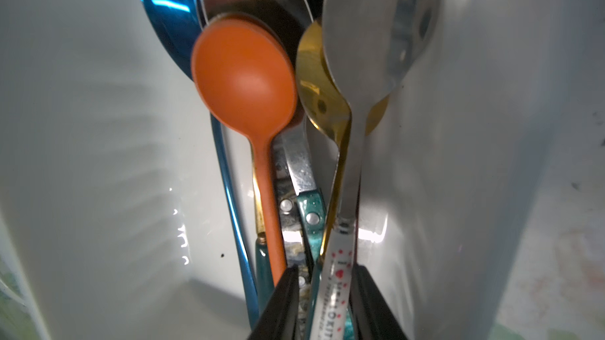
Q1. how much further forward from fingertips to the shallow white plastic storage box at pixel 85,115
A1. about 2.6 centimetres

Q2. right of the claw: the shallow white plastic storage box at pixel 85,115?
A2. no

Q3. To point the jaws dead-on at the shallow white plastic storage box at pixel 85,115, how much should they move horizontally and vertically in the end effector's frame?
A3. left by 9.9 centimetres, then up by 5.7 centimetres

